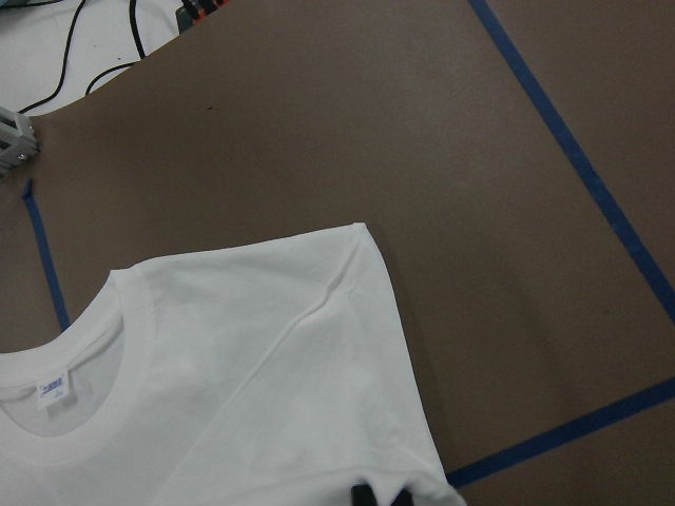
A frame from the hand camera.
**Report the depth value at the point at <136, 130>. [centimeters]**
42.0

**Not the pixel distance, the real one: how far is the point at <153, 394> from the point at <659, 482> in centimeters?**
33.2

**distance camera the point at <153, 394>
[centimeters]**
36.5

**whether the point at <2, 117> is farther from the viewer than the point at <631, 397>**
yes

